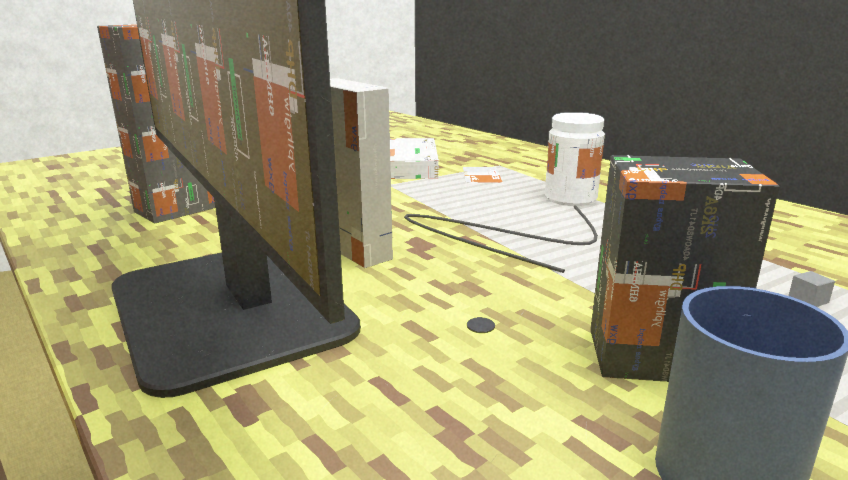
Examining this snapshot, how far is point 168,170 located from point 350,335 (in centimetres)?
38.8

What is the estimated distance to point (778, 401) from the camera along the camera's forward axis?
27.9 centimetres

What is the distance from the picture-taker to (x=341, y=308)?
287mm

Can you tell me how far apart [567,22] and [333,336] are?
875 millimetres

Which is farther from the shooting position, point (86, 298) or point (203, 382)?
point (86, 298)

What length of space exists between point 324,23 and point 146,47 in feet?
1.493

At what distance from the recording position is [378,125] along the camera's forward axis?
0.563 metres

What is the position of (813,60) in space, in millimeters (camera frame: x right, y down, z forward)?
(535, -247, 820)

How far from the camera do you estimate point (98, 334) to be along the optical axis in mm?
488

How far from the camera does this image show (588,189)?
769 millimetres

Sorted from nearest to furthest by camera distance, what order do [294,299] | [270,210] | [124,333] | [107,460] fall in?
[270,210]
[107,460]
[124,333]
[294,299]

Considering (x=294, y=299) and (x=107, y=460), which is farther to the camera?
(x=294, y=299)

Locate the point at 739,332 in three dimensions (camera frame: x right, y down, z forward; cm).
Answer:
(18.3, 5.4, 34.6)

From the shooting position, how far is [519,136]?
1.275 metres

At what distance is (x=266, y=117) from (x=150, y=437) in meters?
0.218

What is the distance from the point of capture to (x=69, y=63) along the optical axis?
2583 mm

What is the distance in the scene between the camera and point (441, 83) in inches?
56.22
